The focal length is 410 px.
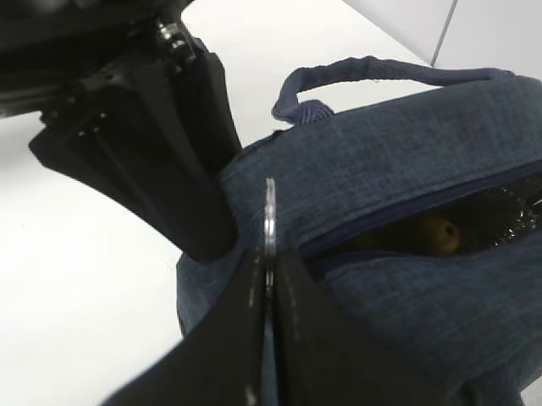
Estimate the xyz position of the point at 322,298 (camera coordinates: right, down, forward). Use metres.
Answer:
(0.010, 0.024, 0.088)

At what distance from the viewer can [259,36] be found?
0.60 metres

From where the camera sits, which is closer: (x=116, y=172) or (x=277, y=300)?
(x=277, y=300)

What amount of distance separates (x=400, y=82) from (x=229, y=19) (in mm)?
278

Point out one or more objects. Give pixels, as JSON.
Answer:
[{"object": "zipper ring", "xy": [269, 212]}]

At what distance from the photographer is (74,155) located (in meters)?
0.14

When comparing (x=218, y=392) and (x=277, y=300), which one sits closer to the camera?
(x=218, y=392)

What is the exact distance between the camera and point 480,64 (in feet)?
1.61

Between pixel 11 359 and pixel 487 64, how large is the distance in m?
0.56

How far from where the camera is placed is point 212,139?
0.550 feet

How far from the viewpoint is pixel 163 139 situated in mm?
136

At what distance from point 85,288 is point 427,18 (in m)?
0.50

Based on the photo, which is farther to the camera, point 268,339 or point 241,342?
point 268,339

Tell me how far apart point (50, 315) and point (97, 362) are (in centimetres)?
6.3

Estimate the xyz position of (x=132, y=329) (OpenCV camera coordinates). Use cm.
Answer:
(-11.7, 11.8, 34.7)

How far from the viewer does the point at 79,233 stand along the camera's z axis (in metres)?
0.41

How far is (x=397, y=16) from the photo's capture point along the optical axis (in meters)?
0.58

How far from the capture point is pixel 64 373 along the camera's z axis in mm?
328
